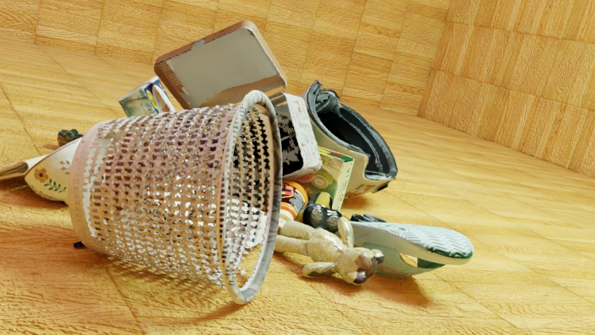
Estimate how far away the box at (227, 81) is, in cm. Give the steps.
Edge pixels: (201, 38), (292, 179)
Actual size ≈ 26.6 cm
Apparent size = √((292 - 201)² + (179 - 38)²) = 168 px
Focal length ≈ 690 px
Depth = focal length × actual size / apparent size = 690 × 26.6 / 168 = 109.2 cm
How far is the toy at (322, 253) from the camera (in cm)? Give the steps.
Edge pixels: (275, 239), (383, 256)
Actual size ≈ 14.2 cm
Apparent size = √((383 - 275)² + (256 - 239)²) = 109 px
Depth = focal length × actual size / apparent size = 690 × 14.2 / 109 = 89.9 cm
